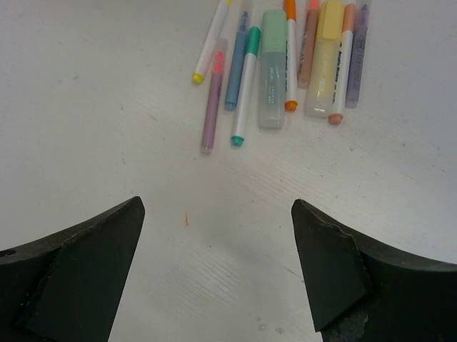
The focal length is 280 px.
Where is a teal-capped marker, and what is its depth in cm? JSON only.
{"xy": [241, 114], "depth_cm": 27.0}
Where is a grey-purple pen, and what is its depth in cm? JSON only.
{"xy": [221, 46], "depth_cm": 28.6}
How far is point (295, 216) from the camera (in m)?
0.145
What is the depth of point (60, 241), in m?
0.088
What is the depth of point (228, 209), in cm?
26.7
